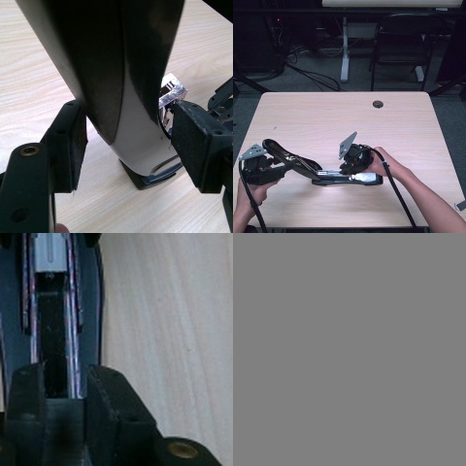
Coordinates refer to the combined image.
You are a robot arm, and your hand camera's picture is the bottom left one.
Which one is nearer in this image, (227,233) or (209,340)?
(209,340)

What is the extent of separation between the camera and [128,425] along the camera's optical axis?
0.074 meters

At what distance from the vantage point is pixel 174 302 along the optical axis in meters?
0.190

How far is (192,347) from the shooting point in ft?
0.605

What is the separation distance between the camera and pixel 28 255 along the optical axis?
0.138 m

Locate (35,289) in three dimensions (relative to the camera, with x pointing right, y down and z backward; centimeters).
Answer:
(-3.1, -2.3, -13.7)

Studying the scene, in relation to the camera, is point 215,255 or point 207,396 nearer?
point 207,396

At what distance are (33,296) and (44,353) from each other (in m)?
0.027

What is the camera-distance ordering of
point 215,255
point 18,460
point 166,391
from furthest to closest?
point 215,255 → point 166,391 → point 18,460

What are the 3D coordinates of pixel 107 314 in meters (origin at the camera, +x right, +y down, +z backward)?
(-0.005, -0.017, -0.181)

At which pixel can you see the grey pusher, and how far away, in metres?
(50, 245), 0.138 metres

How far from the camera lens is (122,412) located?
77 millimetres

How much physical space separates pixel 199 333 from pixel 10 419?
0.133 meters

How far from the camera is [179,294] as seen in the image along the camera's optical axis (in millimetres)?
192

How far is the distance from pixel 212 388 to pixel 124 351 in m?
0.044

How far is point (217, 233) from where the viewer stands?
0.208 meters

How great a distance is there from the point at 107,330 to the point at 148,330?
0.79 inches

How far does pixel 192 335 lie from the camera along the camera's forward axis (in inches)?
7.33
